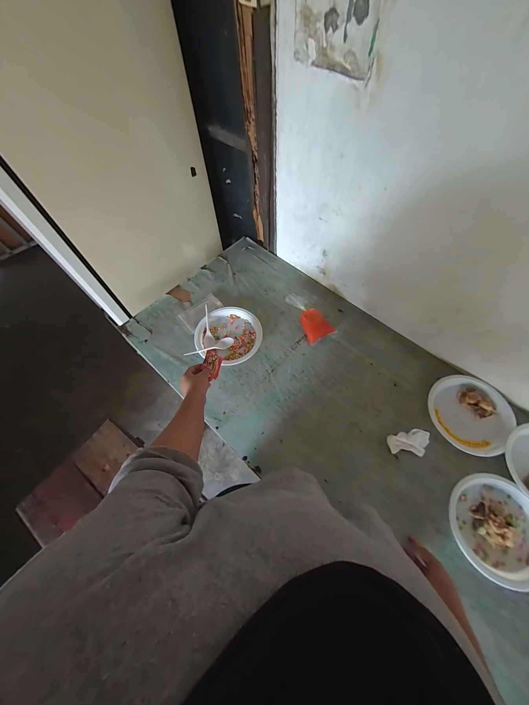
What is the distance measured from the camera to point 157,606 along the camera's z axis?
15.9 centimetres

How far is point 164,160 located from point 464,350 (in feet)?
3.632

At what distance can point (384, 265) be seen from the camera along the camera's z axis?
686 mm

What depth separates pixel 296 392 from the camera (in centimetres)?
73.5

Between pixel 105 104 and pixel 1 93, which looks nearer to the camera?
pixel 1 93

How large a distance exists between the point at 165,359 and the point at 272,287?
43.6cm

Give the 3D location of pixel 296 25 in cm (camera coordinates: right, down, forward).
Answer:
(5.8, -58.5, 46.2)

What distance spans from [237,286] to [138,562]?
2.747 feet

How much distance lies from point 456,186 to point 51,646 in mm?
699

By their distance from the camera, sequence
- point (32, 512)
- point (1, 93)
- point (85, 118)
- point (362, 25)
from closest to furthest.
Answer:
point (362, 25)
point (1, 93)
point (85, 118)
point (32, 512)

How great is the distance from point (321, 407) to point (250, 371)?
0.229 meters

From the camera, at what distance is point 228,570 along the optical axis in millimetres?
197

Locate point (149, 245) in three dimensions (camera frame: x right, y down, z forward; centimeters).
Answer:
(-42.6, -39.8, 95.9)

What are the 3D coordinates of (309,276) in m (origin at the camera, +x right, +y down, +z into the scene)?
(0.164, -0.276, 0.940)

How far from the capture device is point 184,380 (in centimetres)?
62.6

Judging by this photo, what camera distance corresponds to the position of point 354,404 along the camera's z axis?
72.2cm

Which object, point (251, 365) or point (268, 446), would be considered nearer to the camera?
point (268, 446)

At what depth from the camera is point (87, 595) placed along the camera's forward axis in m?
0.160

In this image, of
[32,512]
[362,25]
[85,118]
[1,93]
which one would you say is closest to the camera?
[362,25]

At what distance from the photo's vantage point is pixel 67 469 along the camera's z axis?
0.884 meters

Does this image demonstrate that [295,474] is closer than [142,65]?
Yes

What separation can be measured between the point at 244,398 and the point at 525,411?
0.758m

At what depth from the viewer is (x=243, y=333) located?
2.737 feet
